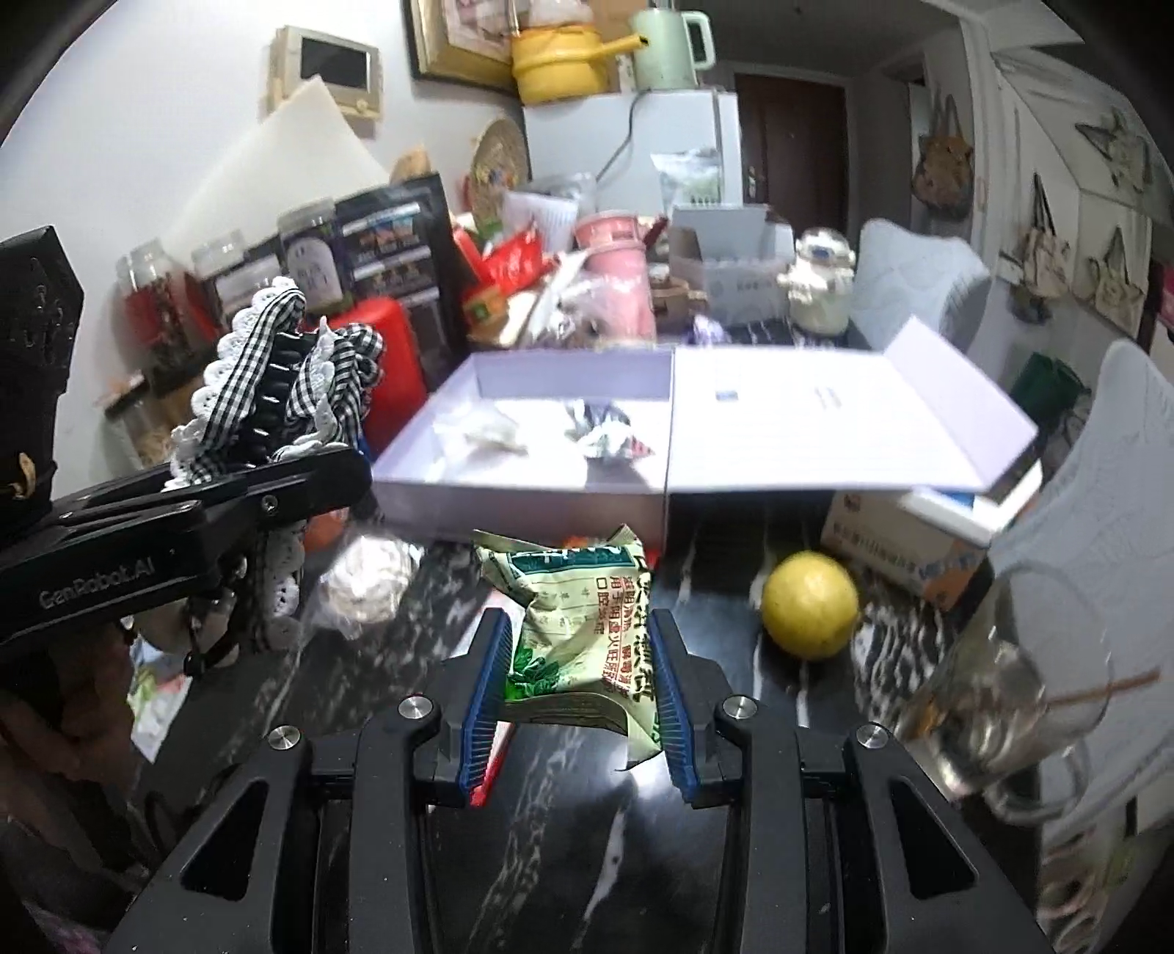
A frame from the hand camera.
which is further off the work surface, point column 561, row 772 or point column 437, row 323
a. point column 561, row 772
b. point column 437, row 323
b. point column 437, row 323
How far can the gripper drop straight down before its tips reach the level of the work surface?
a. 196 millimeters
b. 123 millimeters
b. 123 millimeters
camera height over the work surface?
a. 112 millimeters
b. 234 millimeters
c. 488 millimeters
b. 234 millimeters
